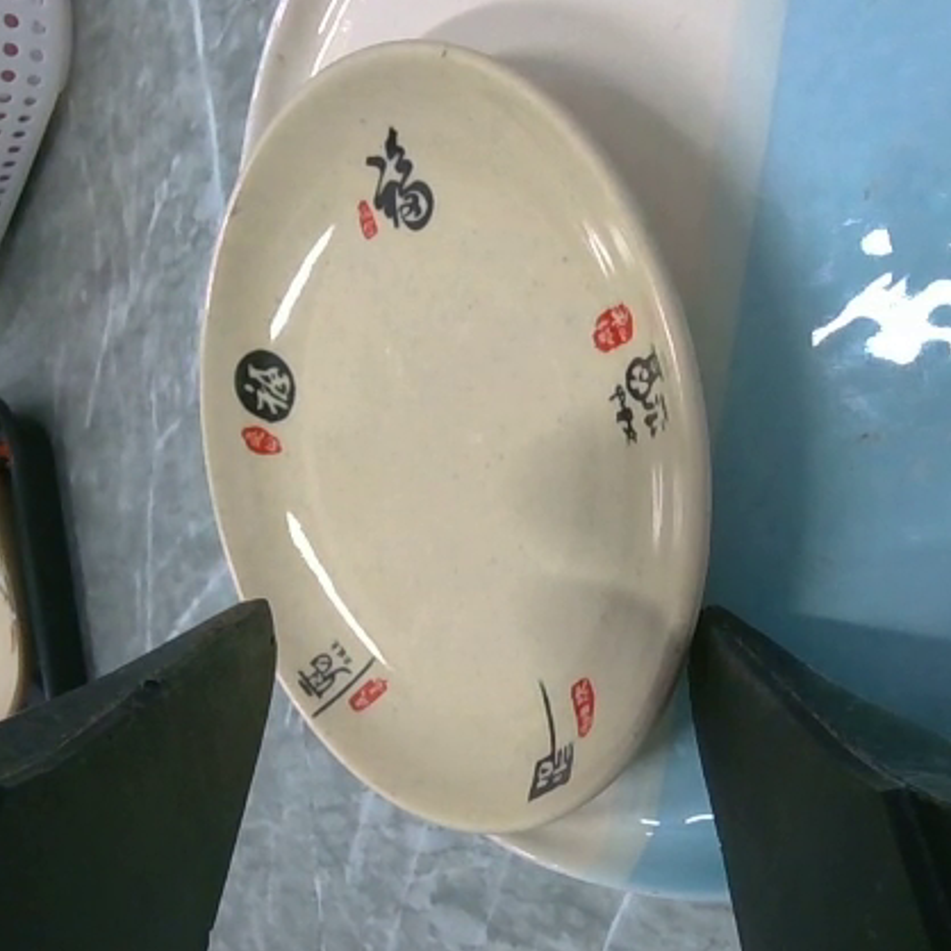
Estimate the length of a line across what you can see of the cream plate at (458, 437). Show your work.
Actual span ≈ 14.1 cm
Edges: (368, 51), (540, 822)
Span in the image = √((540 - 368)² + (822 - 51)²) = 790 px
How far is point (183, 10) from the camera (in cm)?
33.8
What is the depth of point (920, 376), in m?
0.118
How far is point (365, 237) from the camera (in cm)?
19.2
